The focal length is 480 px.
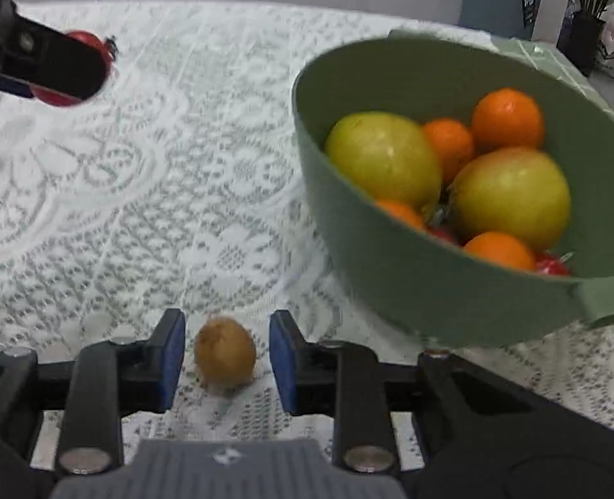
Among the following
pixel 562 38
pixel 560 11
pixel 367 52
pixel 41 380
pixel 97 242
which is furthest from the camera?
pixel 562 38

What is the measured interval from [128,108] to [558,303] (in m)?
0.32

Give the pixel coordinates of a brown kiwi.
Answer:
(225, 354)

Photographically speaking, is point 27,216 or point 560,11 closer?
point 27,216

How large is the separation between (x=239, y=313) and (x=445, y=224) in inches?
4.92

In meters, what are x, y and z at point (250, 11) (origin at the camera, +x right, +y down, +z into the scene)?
(-0.058, -0.270, 0.503)

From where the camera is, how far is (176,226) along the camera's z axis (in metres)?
0.26

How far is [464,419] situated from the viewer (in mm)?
70

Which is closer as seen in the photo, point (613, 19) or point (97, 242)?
point (97, 242)

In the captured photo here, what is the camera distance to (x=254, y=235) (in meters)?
0.26

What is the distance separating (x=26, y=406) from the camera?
73 millimetres

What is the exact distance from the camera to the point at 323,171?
180 mm

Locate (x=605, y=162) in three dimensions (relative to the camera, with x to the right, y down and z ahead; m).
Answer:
(0.178, -0.045, 0.242)

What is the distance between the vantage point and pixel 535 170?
0.761 ft

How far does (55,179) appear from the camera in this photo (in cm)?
27.6

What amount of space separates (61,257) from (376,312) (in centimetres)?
16.6

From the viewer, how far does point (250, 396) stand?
19.7 cm

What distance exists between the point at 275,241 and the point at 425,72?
0.468ft
